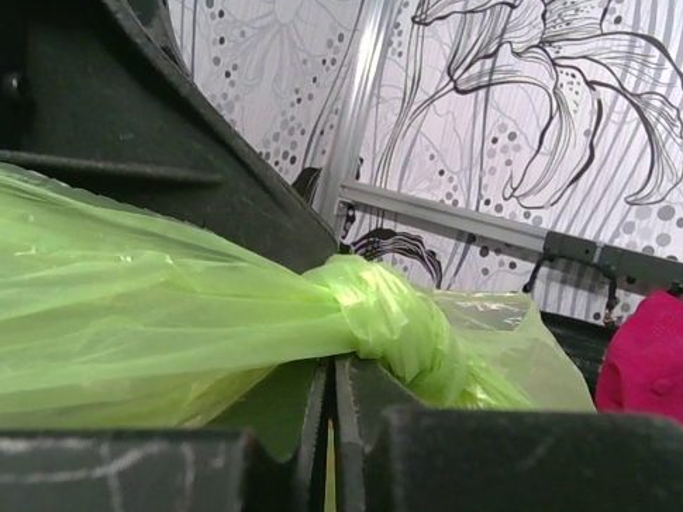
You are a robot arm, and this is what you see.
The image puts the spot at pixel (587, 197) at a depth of 69.6 centimetres.
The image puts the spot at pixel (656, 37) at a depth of 64.9 centimetres.
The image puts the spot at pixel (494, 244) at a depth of 77.7 centimetres.
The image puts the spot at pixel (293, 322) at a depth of 11.1 centimetres.
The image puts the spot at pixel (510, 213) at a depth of 76.1 centimetres.
